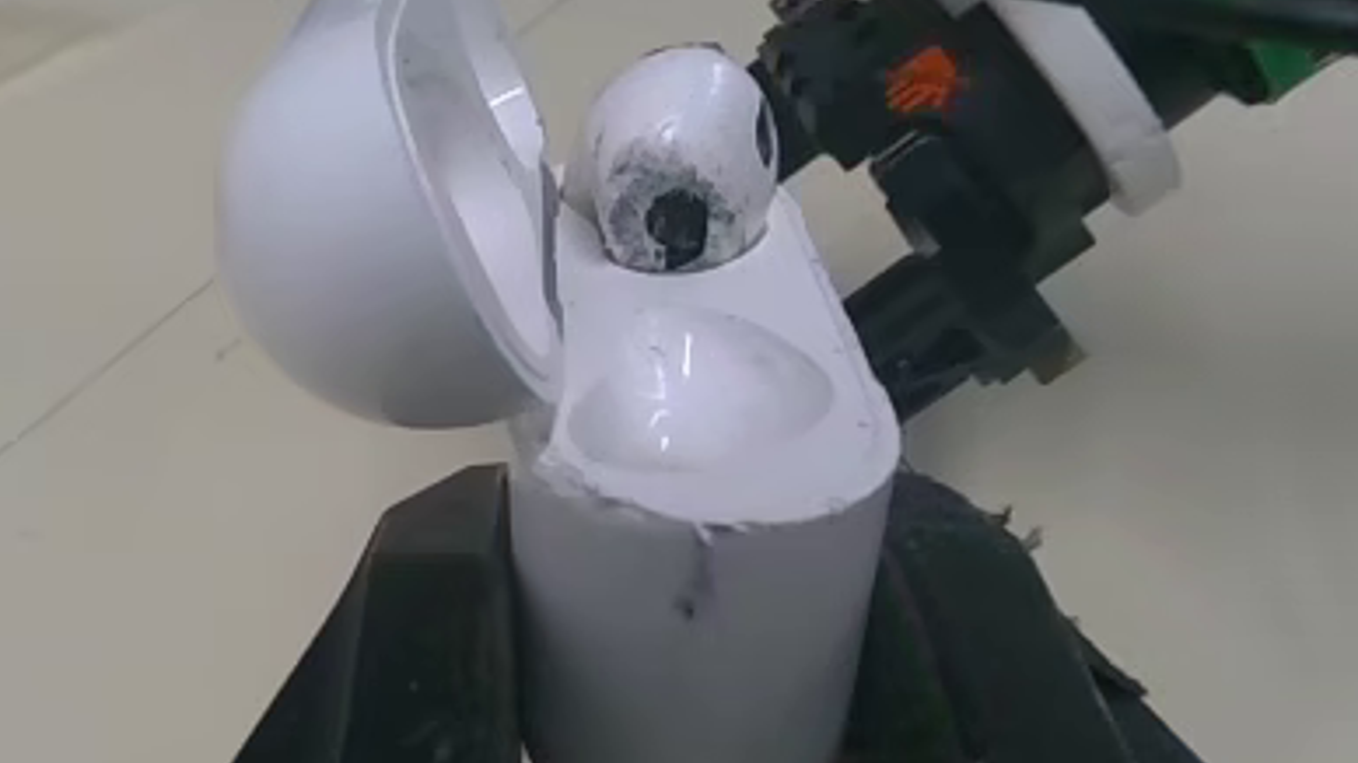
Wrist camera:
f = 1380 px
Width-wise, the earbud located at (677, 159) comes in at 13 millimeters.
